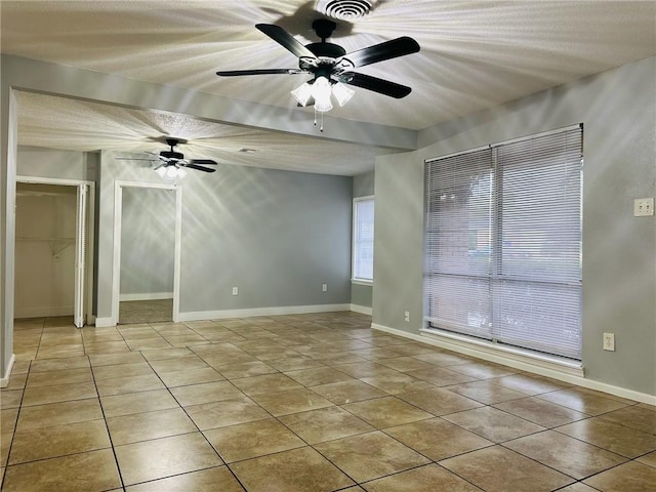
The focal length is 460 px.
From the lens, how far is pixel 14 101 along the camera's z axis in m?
3.65

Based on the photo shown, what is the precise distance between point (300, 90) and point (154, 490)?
2.39 meters

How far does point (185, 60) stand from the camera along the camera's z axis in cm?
345

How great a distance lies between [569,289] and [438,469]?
2263mm

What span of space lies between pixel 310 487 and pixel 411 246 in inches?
151

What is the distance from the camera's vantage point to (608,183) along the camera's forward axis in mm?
3574

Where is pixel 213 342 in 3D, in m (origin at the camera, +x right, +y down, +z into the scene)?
(-1.35, 1.14, 5.39)

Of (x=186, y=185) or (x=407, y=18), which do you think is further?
(x=186, y=185)

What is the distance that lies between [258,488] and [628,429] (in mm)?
2314

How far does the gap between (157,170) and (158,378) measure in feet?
10.4

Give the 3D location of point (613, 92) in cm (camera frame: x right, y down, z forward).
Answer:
(222, -119, 355)

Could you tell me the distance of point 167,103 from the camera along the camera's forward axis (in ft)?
13.1

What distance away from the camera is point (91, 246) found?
6500 mm

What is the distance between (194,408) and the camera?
124 inches

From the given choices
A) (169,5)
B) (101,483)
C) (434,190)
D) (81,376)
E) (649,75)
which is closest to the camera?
(101,483)

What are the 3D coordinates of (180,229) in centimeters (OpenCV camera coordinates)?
(-223, -26, 693)

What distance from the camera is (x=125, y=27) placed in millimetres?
2906

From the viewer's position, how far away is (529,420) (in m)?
3.01

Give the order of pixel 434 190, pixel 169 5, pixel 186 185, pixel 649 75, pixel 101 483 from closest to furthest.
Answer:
pixel 101 483
pixel 169 5
pixel 649 75
pixel 434 190
pixel 186 185

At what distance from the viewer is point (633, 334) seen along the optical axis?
3393 mm

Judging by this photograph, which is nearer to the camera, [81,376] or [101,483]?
[101,483]

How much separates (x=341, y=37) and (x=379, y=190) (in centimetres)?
335

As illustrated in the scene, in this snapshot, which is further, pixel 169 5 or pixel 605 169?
pixel 605 169
